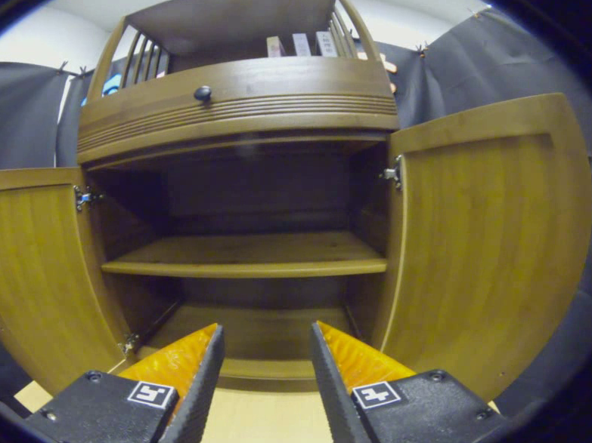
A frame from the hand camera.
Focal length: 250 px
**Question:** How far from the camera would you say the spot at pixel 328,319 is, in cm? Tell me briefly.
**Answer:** 66.0 centimetres, roughly.

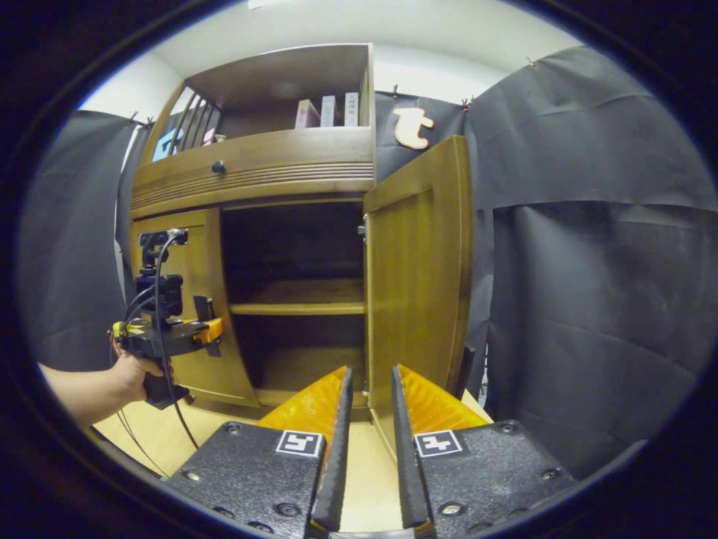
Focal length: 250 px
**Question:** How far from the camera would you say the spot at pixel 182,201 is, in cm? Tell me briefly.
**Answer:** 36.6 centimetres, roughly.

